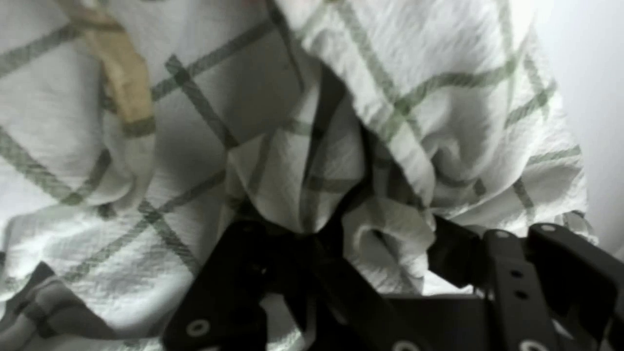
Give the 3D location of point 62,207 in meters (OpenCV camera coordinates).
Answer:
(-0.088, 0.011, 0.125)

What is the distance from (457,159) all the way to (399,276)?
0.050 m

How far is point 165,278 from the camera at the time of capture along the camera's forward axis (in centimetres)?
14.7

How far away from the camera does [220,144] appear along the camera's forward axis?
0.460 feet

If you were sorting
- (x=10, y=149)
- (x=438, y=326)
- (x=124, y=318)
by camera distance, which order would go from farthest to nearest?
1. (x=124, y=318)
2. (x=10, y=149)
3. (x=438, y=326)

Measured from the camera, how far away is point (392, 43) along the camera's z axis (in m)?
0.108

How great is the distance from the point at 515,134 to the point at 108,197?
153 mm

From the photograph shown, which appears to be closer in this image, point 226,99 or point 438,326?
point 438,326

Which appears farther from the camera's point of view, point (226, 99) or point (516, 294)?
point (226, 99)

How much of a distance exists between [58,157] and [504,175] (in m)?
0.163

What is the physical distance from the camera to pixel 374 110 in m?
0.113

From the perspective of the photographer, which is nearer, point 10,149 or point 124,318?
point 10,149

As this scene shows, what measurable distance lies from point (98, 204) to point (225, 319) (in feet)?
0.239

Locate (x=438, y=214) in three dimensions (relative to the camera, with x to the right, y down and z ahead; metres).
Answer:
(0.053, 0.016, 0.151)

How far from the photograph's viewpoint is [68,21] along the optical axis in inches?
4.29

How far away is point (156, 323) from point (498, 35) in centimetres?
17.1

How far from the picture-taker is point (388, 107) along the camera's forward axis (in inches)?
4.51

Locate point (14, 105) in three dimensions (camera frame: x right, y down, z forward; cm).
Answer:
(-9.3, -2.2, 11.1)

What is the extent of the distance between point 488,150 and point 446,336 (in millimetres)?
73

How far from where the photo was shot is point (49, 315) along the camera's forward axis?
157mm

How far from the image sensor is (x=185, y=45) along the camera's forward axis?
0.408ft

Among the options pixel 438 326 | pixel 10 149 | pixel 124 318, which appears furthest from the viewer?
pixel 124 318

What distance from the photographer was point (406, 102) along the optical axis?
0.116 meters
